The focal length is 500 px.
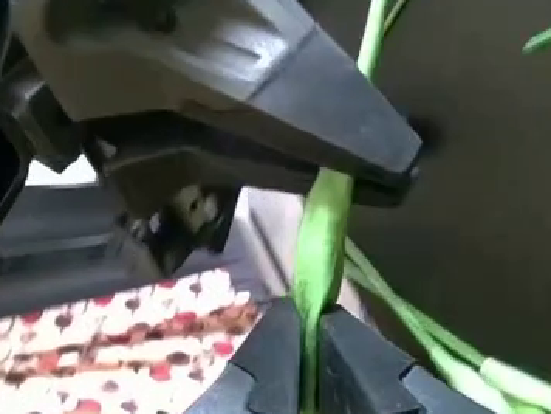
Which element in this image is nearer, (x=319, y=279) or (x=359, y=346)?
(x=359, y=346)

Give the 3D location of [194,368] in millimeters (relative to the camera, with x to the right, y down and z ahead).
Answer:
(-396, 785, 2407)

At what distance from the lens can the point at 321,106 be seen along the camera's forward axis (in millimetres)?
111

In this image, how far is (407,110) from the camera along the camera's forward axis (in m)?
0.41

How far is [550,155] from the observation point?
0.30 metres

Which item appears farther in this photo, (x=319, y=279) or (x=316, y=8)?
(x=316, y=8)

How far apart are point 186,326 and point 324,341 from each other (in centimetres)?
252.9

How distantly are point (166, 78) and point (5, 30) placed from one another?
54mm

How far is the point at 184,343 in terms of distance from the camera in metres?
2.46

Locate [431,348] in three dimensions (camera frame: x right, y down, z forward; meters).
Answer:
(0.125, 0.114, 0.400)

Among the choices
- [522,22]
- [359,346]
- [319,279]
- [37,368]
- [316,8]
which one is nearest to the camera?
[359,346]

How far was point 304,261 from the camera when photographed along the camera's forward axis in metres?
0.11

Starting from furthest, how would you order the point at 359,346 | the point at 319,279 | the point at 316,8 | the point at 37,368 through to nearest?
the point at 37,368 → the point at 316,8 → the point at 319,279 → the point at 359,346

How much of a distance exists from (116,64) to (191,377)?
245.8 cm

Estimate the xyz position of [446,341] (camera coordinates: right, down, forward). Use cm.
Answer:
(13.3, 10.5, 38.6)

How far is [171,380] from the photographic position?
92.99 inches

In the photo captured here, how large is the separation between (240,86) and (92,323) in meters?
2.57

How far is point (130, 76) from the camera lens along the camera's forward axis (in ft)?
0.36

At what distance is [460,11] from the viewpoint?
35.5 centimetres

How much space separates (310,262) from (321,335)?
2.0cm

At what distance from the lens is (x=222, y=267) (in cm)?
269.6

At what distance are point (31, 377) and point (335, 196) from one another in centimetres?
257.7

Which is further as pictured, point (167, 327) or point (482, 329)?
point (167, 327)
